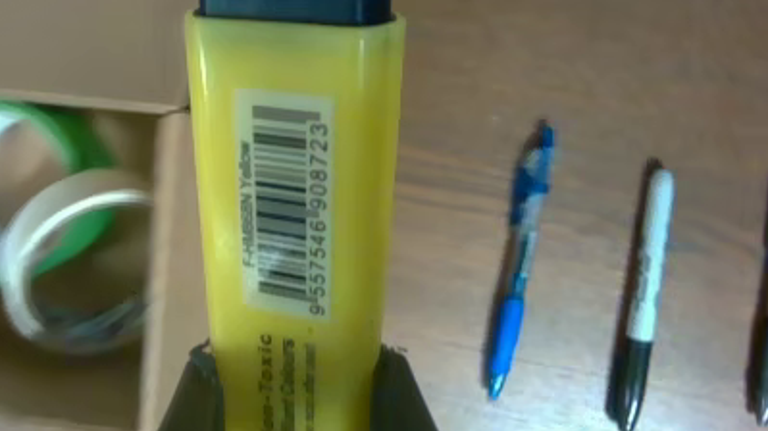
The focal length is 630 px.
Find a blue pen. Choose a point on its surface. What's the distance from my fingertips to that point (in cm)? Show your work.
Where the fingertips would meet: at (300, 386), depth ≈ 9.5 cm
Blue pen: at (532, 170), depth ≈ 32.3 cm
Forward = object depth - fingertip depth = 32.3 - 9.5 = 22.8 cm
Right of the fingertips ≈ 11.9 cm
Down from the fingertips ≈ -2.8 cm
Distance = √(forward² + right² + down²) = √(22.8² + 11.9² + (-2.8)²) = 25.9 cm
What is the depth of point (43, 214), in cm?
28.4
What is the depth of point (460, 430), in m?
0.337
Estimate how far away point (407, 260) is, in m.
0.336
